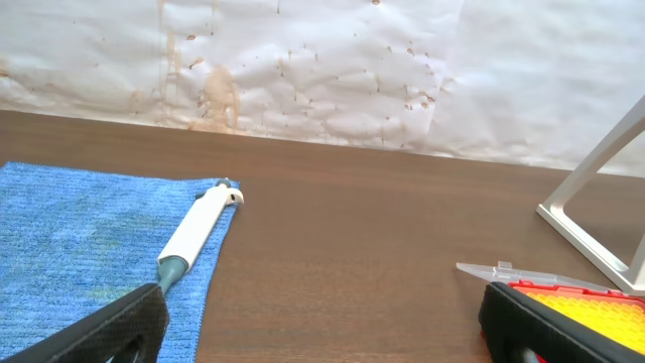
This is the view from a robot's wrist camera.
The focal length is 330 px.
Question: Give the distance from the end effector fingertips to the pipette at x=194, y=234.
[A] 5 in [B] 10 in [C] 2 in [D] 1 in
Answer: B

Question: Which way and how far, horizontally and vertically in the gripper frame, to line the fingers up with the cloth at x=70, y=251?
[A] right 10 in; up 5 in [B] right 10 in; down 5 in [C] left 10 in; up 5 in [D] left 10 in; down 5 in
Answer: D

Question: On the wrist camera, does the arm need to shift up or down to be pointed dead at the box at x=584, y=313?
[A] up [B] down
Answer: B

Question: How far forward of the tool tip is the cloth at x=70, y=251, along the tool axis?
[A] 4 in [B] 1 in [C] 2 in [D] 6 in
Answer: D

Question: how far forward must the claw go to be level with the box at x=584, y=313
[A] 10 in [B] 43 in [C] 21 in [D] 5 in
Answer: D

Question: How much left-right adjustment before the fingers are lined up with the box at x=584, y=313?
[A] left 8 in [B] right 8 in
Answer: B

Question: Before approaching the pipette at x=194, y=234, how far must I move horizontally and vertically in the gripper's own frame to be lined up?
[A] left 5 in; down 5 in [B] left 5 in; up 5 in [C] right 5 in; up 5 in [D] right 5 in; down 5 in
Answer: A

